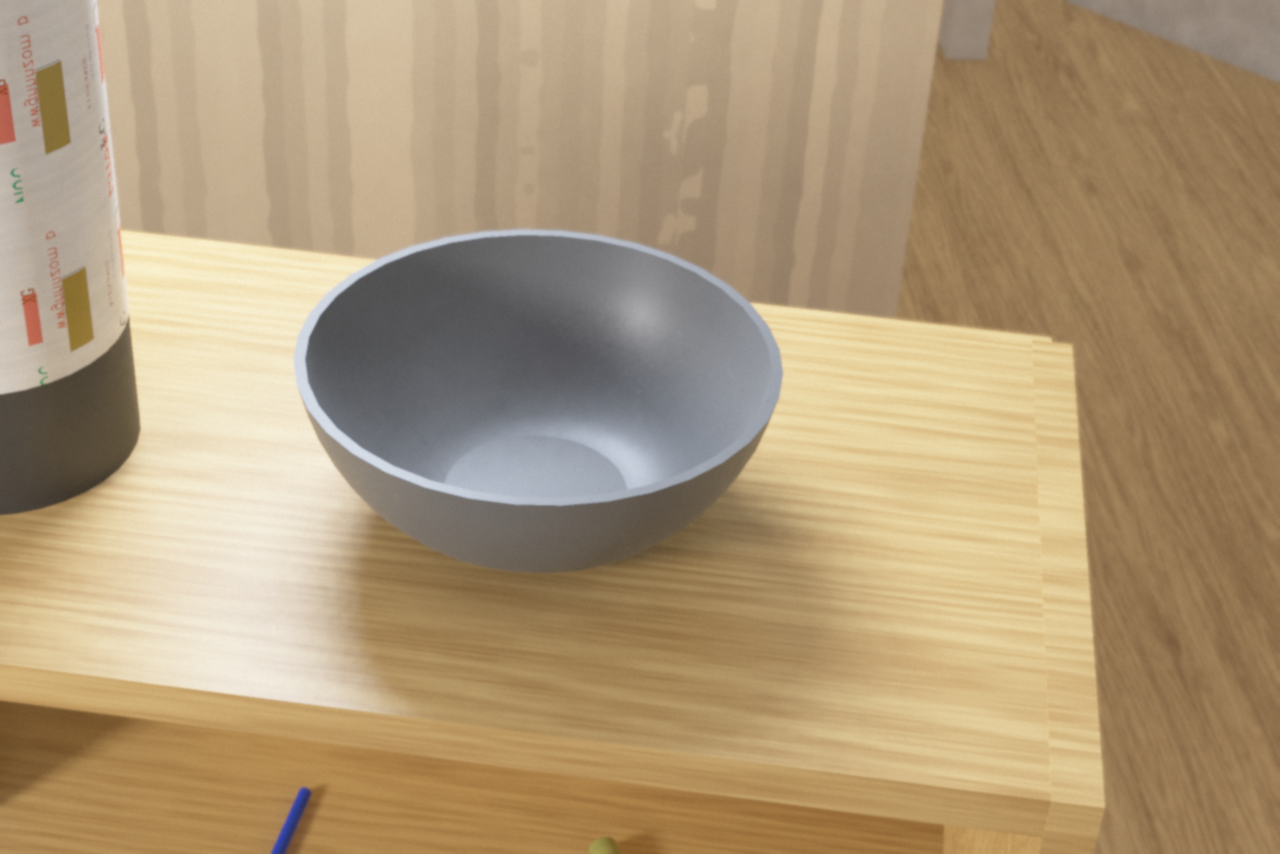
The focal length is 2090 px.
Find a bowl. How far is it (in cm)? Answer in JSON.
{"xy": [537, 394], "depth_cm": 61.6}
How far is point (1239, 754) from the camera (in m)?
2.456
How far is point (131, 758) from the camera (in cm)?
77.6
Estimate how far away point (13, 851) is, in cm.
73.7
